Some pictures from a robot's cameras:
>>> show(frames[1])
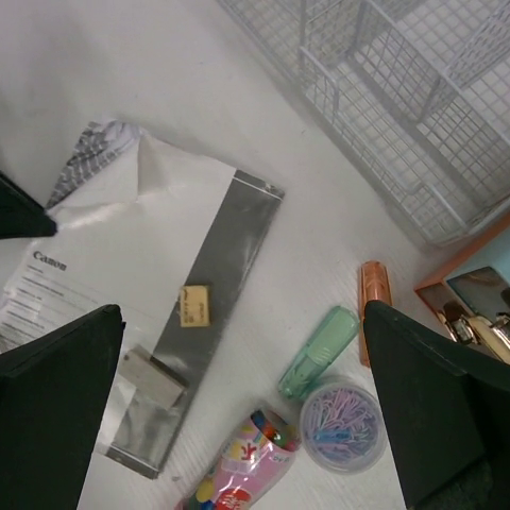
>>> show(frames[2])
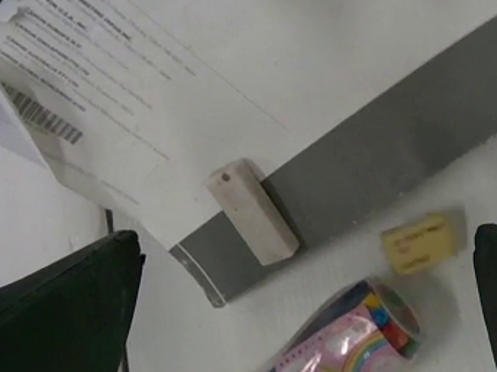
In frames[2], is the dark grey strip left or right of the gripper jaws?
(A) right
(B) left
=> (A)
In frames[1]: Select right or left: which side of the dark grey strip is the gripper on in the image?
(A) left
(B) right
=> (B)
